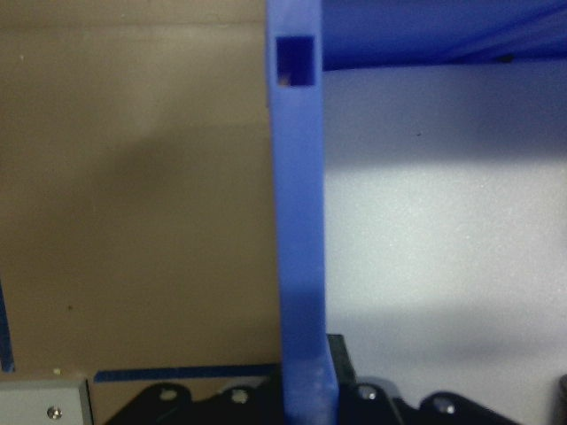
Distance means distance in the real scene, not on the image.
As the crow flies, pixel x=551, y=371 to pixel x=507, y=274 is 7 cm.
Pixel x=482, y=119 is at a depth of 22 cm.
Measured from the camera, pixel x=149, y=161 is 28 cm away.
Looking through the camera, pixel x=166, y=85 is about 27 cm away.
